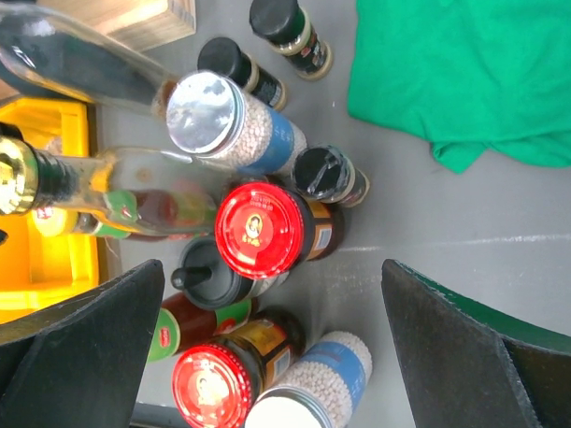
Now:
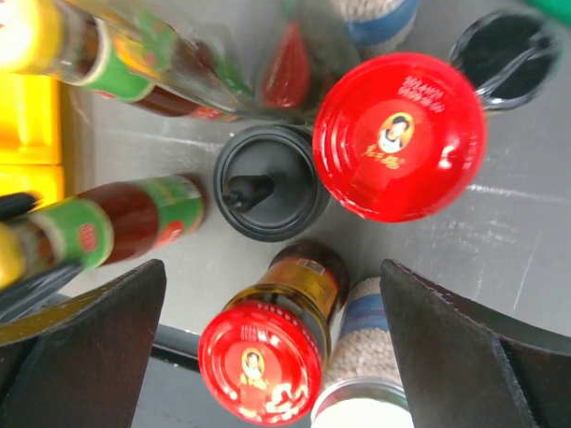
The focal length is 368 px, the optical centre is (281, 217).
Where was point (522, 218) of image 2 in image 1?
[419, 262]
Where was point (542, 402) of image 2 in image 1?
on the gripper
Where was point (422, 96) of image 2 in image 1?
[262, 203]
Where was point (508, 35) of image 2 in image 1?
[313, 159]
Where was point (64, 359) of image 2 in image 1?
on the gripper
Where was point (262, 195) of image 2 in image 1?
[199, 278]
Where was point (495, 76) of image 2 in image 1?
[313, 181]
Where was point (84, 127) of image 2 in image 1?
[114, 260]
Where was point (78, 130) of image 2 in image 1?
[110, 263]
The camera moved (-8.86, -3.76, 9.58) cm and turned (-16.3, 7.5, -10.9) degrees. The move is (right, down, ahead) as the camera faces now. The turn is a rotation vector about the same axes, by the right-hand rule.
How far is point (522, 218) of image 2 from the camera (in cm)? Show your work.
Match in image 1: (419, 262)
Lens distortion: small
Corrected for the turn = (419, 262) rotated by (16.3, -7.5, 10.9) degrees = (365, 177)
Parallax in x = 365 - 522 = -157 px
Pixels from centre = 365 - 281 = 84 px
Depth = (focal length · move right - pixels from centre · move ahead) / parallax = (368 · (-8.86) - 84 · 9.58) / (-157) = (-3260.48 - 804.72) / (-157) = -4065.2 / (-157) = 25.9 cm
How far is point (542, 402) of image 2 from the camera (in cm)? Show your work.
Match in image 1: it moves with the camera, so can't triangulate
Estimated depth ≈ 5.6 cm
